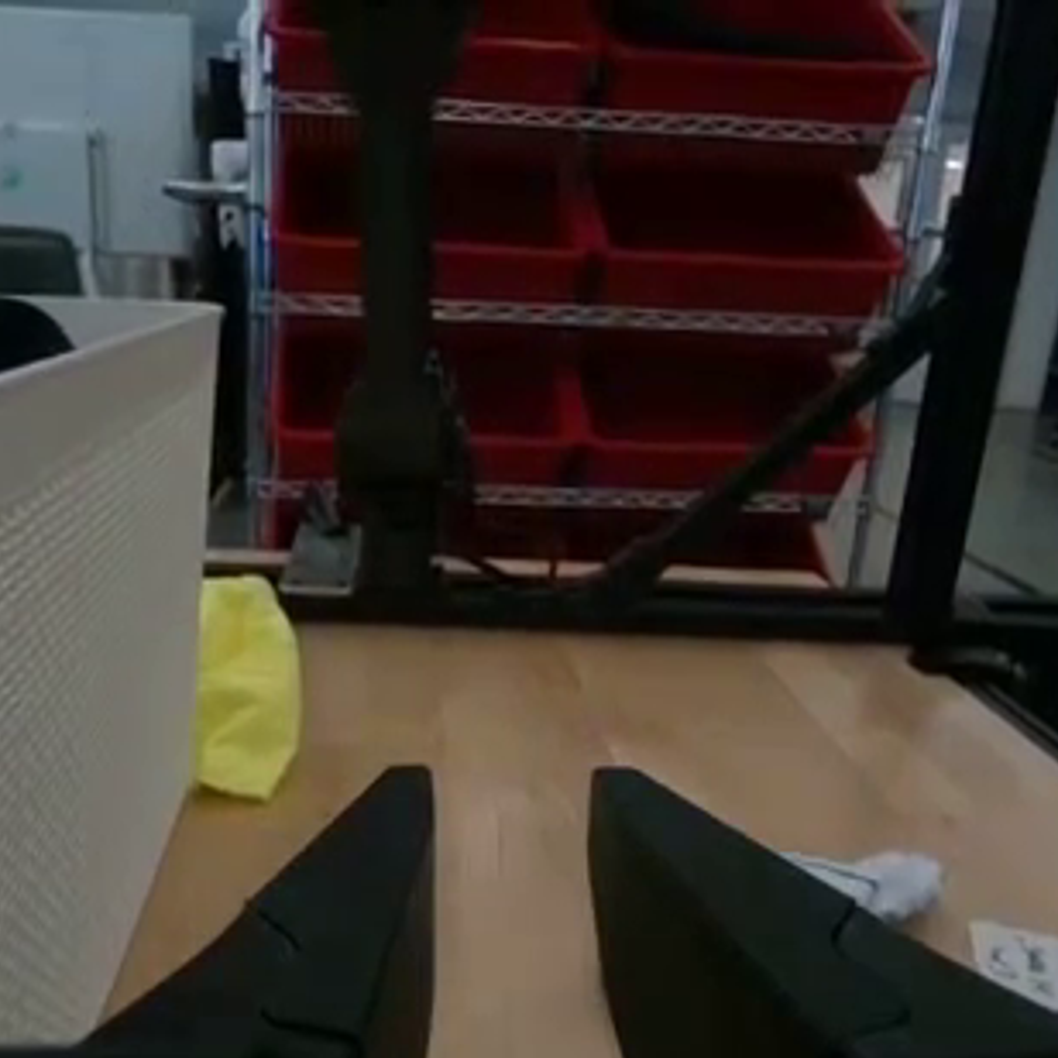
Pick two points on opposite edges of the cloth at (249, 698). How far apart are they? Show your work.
Actual size ≈ 11.8 cm
Endpoints: (249, 578), (249, 798)
Apparent size = 798 - 578 = 220 px
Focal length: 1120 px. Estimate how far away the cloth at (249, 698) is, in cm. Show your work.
Depth = focal length · actual size / apparent size = 1120 · 11.8 / 220 = 60.1 cm
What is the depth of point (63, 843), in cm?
30.7
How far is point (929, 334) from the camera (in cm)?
73.7
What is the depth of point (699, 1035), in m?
0.078
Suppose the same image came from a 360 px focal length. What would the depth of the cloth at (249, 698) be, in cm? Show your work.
Depth = focal length · actual size / apparent size = 360 · 11.8 / 220 = 19.3 cm
